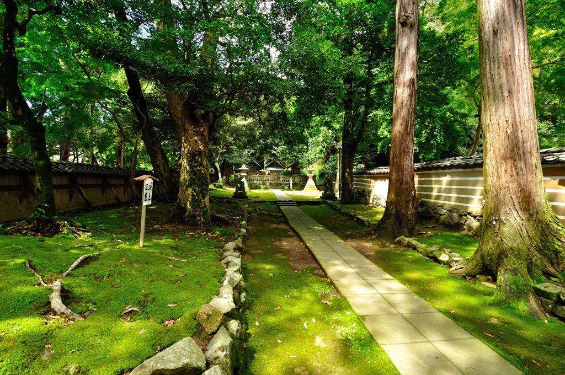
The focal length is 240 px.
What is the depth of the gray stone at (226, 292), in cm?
353.1
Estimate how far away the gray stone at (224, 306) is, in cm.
311.5
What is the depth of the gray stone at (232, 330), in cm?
281.1
